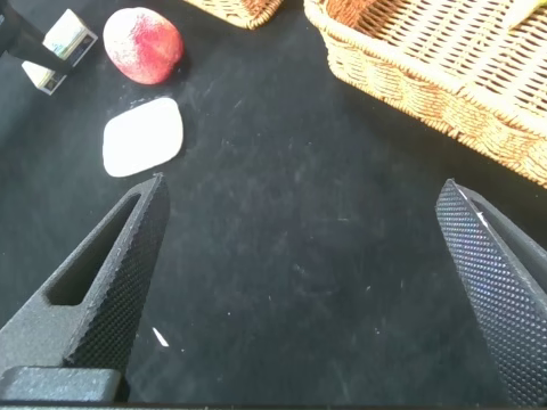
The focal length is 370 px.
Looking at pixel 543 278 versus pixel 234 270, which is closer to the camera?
pixel 543 278

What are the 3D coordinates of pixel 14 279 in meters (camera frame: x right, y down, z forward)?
(-0.286, 0.082, 0.405)

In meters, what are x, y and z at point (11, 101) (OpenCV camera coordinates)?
(-0.349, -0.137, 0.492)

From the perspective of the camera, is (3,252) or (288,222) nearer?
(288,222)

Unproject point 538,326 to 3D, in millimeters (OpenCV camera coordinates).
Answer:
(52, 24, 72)

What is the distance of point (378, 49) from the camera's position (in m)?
0.226

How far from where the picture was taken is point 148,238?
109mm

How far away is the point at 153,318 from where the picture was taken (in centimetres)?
31.9

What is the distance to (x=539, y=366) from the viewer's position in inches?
2.80

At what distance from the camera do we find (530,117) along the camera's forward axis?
0.182 metres

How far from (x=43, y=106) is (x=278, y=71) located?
1.043 feet

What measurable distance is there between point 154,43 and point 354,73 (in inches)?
7.59

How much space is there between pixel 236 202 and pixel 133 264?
0.723ft

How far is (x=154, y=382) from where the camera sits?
0.980 feet

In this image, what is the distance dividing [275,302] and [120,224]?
19.5 cm

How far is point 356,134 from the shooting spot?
0.952 feet

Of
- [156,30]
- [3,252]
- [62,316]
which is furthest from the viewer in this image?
[3,252]

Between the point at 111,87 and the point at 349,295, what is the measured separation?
1.145ft

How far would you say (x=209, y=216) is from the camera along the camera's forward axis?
0.324 m

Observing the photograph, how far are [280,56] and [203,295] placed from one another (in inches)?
8.78

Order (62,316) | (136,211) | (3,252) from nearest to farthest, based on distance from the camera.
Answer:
(62,316), (136,211), (3,252)

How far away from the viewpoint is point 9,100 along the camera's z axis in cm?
49.3
